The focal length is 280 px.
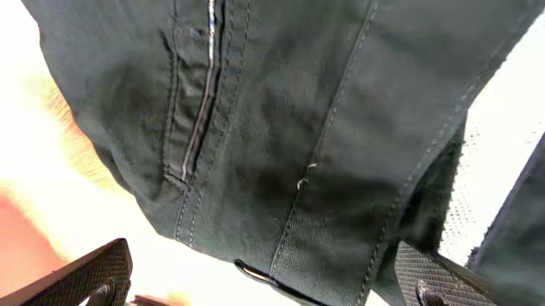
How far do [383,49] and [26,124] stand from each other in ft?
1.40

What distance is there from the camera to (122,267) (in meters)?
0.09

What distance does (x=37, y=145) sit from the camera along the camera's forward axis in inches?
14.47

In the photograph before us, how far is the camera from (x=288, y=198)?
0.390ft

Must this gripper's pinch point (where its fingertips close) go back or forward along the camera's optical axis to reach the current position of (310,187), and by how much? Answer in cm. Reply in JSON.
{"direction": "forward", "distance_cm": 2.1}

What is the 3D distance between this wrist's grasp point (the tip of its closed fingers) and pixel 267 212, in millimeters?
29

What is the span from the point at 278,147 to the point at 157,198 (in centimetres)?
7.3

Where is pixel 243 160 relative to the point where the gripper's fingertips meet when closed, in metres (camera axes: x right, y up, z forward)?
(-0.011, 0.031, 0.027)

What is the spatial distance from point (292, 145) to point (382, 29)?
0.05 metres

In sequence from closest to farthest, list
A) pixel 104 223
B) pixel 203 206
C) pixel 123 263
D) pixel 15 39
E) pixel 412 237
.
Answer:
pixel 123 263 → pixel 412 237 → pixel 203 206 → pixel 15 39 → pixel 104 223

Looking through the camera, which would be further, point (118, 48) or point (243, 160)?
point (118, 48)

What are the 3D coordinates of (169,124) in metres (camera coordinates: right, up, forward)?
(-0.050, 0.014, 0.137)

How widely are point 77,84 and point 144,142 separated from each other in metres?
0.07

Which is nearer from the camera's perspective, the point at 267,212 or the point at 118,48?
the point at 267,212

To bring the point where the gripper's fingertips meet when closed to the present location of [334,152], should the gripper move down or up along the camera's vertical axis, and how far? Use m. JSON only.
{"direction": "up", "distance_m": 0.035}

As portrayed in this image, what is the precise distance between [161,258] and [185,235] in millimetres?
287

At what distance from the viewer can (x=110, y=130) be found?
0.491ft

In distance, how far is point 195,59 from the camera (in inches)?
4.85

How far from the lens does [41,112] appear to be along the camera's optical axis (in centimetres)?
30.4

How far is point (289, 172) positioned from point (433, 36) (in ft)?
0.23

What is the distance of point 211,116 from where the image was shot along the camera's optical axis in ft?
0.41

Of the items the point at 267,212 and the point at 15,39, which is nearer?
the point at 267,212

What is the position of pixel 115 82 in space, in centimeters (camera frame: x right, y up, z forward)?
(-8.5, 3.9, 15.1)

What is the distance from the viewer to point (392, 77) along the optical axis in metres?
0.09

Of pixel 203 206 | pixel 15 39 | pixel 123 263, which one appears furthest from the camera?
pixel 15 39

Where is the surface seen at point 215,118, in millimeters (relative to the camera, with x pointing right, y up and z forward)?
(-24, 15, 125)

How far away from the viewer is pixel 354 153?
0.345ft
